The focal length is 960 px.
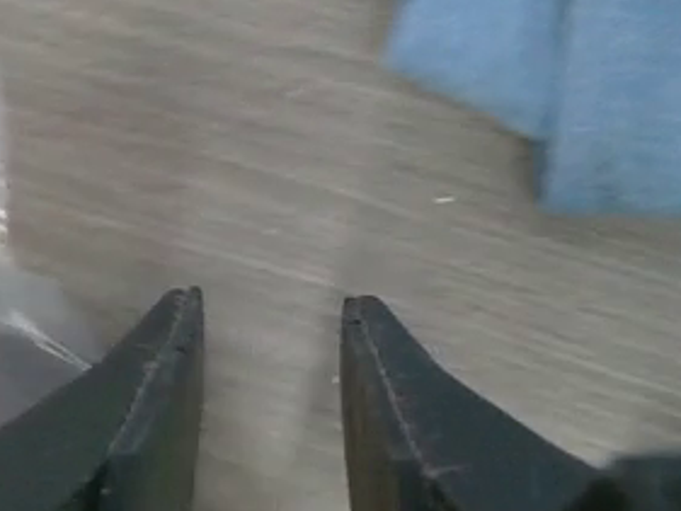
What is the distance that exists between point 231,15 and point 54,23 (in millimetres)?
56

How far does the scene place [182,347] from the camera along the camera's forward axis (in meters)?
0.120

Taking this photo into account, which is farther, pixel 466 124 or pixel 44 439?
pixel 466 124

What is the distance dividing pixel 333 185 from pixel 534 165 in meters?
0.056

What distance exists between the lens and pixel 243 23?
0.279 m

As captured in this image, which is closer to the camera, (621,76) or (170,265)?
(621,76)

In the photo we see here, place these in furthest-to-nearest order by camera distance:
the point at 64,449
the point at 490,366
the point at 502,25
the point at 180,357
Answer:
the point at 490,366 → the point at 502,25 → the point at 180,357 → the point at 64,449

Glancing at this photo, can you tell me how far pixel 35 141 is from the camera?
282 mm

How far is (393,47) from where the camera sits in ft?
0.765

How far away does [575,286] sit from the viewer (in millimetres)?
263

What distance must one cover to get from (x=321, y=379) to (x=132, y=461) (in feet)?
0.608

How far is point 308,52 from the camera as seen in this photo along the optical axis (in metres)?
0.276

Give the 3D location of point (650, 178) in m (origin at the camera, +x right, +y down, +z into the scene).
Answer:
(0.076, -0.020, 0.240)

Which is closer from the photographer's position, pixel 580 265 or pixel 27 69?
pixel 580 265

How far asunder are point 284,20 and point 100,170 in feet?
0.231

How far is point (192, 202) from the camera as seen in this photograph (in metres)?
0.275

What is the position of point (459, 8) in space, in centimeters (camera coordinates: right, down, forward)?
(2.9, -6.1, 23.3)

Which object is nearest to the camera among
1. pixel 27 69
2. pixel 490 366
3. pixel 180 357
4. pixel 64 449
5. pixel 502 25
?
pixel 64 449

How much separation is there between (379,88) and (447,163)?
1.15 inches

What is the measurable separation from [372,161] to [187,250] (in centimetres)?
5.9

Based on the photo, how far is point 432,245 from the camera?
0.878 feet

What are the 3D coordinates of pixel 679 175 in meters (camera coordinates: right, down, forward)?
(0.083, -0.020, 0.239)

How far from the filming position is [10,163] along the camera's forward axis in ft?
0.925
